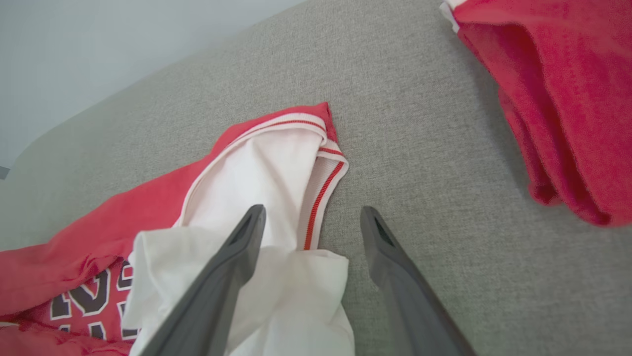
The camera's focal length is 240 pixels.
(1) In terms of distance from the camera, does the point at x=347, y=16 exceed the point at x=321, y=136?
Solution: Yep
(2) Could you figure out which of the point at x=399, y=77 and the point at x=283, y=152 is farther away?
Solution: point at x=399, y=77
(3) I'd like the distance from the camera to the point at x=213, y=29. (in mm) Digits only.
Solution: 515
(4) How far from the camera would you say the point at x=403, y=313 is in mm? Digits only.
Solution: 67
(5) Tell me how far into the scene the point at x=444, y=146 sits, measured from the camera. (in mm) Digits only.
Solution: 137
